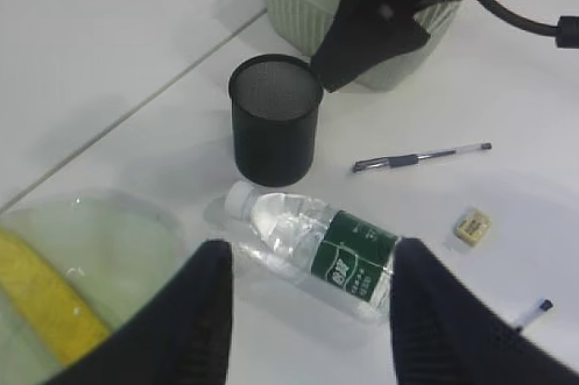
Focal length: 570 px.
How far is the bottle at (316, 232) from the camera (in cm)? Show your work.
Real size ≈ 6.0 cm
Endpoints: (299, 270), (329, 206)
Size in pixels = √((329 - 299)² + (270 - 206)²) = 71 px
Distance from the camera = focal length × real size / size in pixels = 570 × 6.0 / 71 = 48.2 cm
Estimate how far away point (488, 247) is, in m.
0.533
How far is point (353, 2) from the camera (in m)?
0.375
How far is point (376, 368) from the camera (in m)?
0.459
